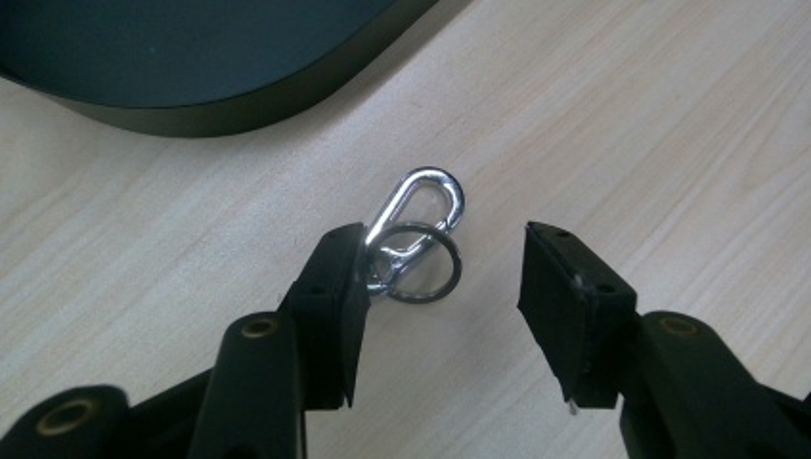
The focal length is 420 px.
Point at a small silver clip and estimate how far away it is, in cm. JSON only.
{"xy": [431, 176], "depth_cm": 14.2}
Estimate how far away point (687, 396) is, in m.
0.05
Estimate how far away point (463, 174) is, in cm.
14.4
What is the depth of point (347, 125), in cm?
13.9
